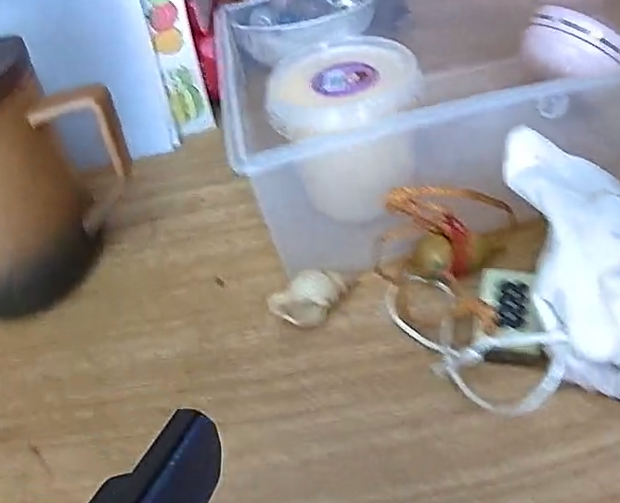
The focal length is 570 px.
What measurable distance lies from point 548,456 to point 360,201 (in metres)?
0.115

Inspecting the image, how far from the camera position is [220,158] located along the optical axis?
32.6cm

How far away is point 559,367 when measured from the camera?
0.176 m

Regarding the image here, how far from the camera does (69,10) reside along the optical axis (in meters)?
0.282

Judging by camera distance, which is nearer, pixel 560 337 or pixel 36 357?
pixel 560 337

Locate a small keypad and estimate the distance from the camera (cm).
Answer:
(511, 303), 20.0 cm

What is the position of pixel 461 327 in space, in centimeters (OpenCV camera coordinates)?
(5.9, 3.0, 21.7)

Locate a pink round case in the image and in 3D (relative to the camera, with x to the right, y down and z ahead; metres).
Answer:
[576, 34], at (0.135, -0.116, 0.259)

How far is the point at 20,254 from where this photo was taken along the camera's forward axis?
24.2cm

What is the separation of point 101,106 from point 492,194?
6.70 inches

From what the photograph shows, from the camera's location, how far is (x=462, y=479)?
0.572 feet

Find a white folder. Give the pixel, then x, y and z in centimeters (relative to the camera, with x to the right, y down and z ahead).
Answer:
(83,30), at (-13.4, -12.3, 29.0)

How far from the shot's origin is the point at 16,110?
0.215 metres

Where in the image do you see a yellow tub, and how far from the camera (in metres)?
[342, 87], 0.233 metres

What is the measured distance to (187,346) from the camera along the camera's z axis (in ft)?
0.777

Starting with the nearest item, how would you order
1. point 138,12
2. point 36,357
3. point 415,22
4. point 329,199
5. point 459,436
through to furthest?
point 459,436 → point 329,199 → point 36,357 → point 138,12 → point 415,22

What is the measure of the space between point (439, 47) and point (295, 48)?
9.2cm

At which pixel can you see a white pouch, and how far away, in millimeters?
(612, 276), 158 millimeters

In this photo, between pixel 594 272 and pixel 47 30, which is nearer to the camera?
pixel 594 272

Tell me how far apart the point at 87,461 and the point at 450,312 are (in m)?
0.160

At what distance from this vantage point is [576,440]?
173mm

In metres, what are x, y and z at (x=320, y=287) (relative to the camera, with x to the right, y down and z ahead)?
(0.004, 0.014, 0.230)
